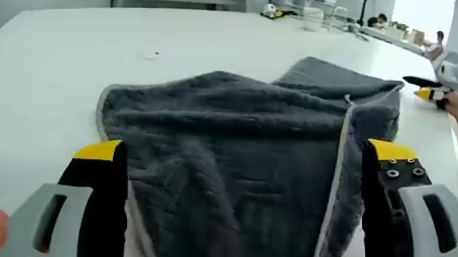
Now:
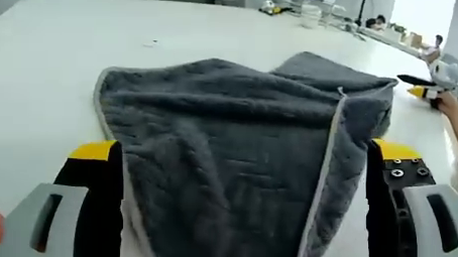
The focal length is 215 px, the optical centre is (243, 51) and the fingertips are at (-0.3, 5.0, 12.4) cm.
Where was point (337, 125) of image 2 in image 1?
[346, 137]
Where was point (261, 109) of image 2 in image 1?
[269, 124]
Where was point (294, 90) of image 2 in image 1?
[300, 101]
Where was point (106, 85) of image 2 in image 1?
[108, 104]
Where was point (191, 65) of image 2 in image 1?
[195, 78]
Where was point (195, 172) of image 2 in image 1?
[204, 195]
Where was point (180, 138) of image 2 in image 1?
[186, 160]
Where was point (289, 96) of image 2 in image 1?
[295, 108]
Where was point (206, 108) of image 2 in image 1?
[212, 125]
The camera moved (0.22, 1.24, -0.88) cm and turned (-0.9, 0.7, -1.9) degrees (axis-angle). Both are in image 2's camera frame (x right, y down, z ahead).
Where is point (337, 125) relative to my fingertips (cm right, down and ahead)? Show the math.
In image 1: (346, 137)
Lens distortion: too large to triangulate
Estimated depth ≈ 23.7 cm
Right of the camera ≈ 11.7 cm
Down from the camera ≈ 9.3 cm
Offset = (right, down, depth) − fingertips = (11.7, 9.3, 23.7) − (-0.3, 5.0, 12.4) = (12.0, 4.3, 11.3) cm
Between the fingers? no
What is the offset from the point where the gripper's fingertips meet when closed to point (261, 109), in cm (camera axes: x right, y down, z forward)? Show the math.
In image 1: (269, 124)
Lens distortion: too large to triangulate
Estimated depth ≈ 24.4 cm
Right of the camera ≈ 2.1 cm
Down from the camera ≈ 6.8 cm
Offset = (right, down, depth) − fingertips = (2.1, 6.8, 24.4) − (-0.3, 5.0, 12.4) = (2.4, 1.8, 12.0) cm
Between the fingers? no
